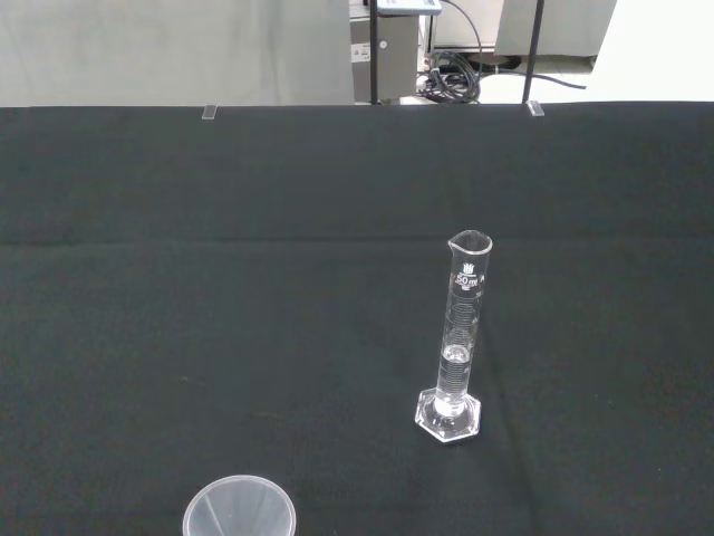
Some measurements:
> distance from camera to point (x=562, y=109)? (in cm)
Maybe 105.4 cm.
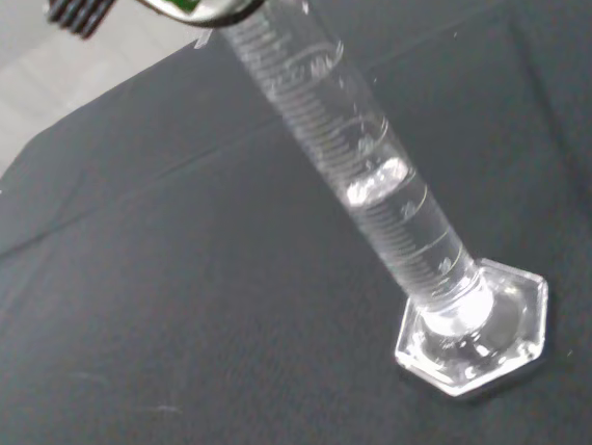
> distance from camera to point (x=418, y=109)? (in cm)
Maybe 39.2 cm.
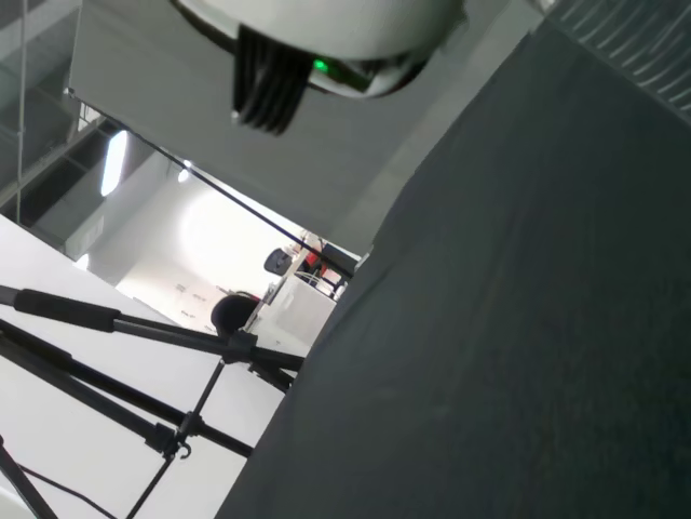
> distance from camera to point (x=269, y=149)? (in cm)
Maybe 218.6 cm.
